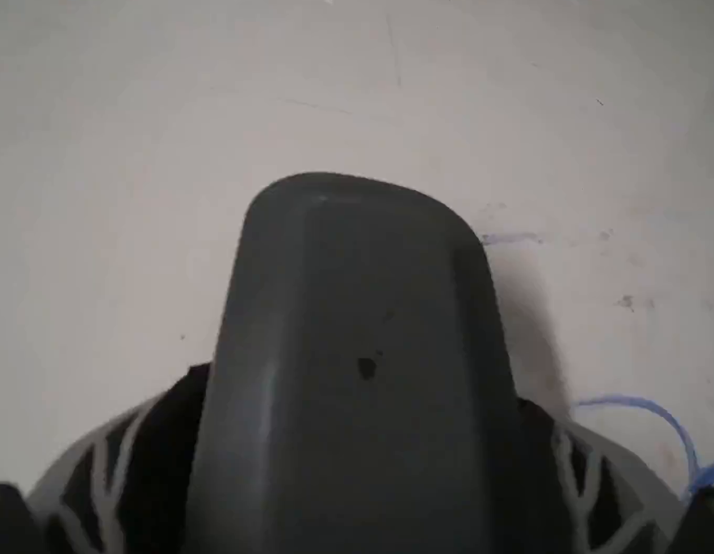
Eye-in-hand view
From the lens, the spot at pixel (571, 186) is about 0.181 metres away.
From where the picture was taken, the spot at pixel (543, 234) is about 0.161 metres away.
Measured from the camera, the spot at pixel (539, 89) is 0.225 metres away.
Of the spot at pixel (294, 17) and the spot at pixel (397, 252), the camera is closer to the spot at pixel (397, 252).
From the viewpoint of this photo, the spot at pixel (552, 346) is 0.133 metres away.
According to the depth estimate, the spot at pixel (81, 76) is 0.173 metres from the camera.
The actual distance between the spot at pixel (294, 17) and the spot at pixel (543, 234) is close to 0.153 metres.
